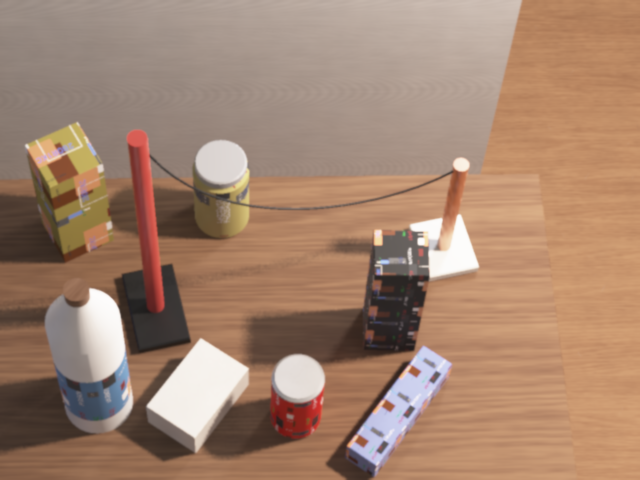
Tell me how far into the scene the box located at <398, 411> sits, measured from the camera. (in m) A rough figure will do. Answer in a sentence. Relative to the camera, the box located at <398, 411> sits at a depth of 2.0 m.
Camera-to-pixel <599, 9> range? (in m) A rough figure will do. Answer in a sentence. Along the camera's viewing axis, pixel <599, 9> is 3.3 m out.
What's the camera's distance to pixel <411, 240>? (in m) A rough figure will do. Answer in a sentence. In this image, the depth of pixel <411, 240> is roughly 1.9 m.
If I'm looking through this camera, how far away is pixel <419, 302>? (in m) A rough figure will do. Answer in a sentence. From the viewpoint of this photo, pixel <419, 302> is 2.0 m away.
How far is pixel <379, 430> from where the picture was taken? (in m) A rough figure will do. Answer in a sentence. The camera sees pixel <379, 430> at a depth of 2.0 m.
